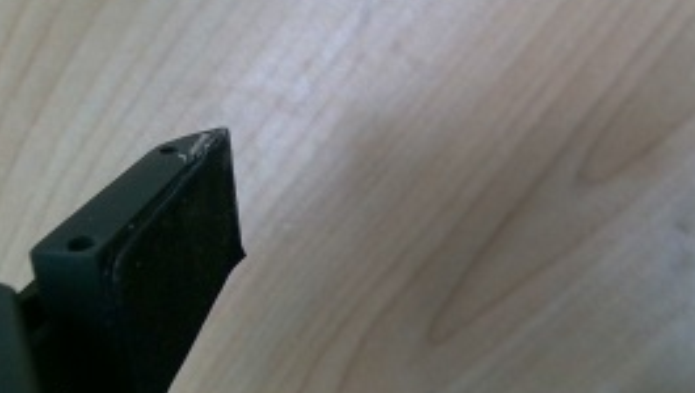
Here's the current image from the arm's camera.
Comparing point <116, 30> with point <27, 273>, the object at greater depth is point <27, 273>.
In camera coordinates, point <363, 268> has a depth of 13.4 centimetres.
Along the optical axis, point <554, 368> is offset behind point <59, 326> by 5.9 centimetres.
